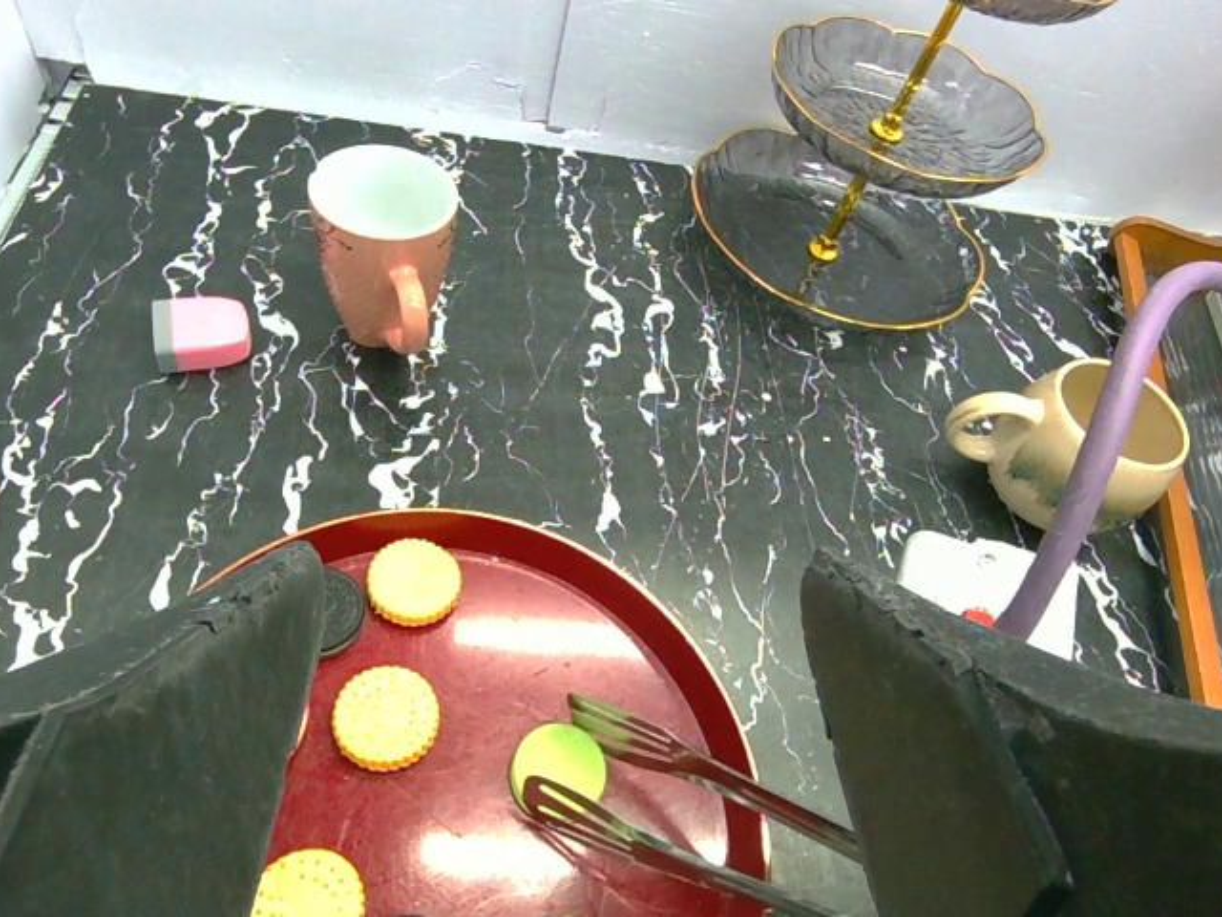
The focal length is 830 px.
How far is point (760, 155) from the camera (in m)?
0.691
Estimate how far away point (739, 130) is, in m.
0.703
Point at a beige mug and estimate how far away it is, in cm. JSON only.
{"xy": [1041, 419], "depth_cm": 49.1}
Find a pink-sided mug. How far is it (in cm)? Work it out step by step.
Pixel: (382, 195)
Endpoints: (359, 345), (390, 146)
Apparent span = sqrt((390 - 359)^2 + (345 - 146)^2) = 201 px
Actual span ≈ 11.7 cm
Distance = focal length * actual span / apparent span = 830 * 11.7 / 201 = 48.3 cm
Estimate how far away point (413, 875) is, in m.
0.355
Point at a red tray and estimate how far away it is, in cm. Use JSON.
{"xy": [556, 629], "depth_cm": 43.4}
